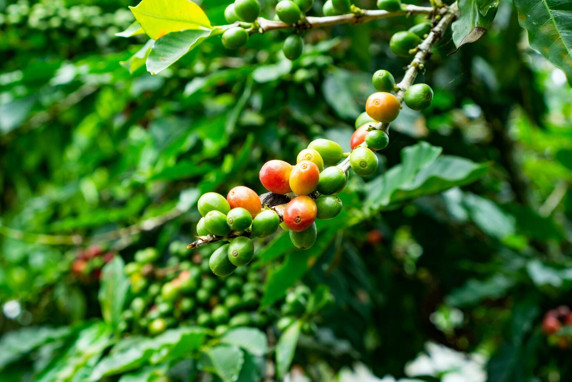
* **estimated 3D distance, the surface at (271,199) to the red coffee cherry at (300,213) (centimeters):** 3
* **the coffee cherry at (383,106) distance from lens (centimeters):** 28
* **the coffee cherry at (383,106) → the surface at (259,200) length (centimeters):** 7
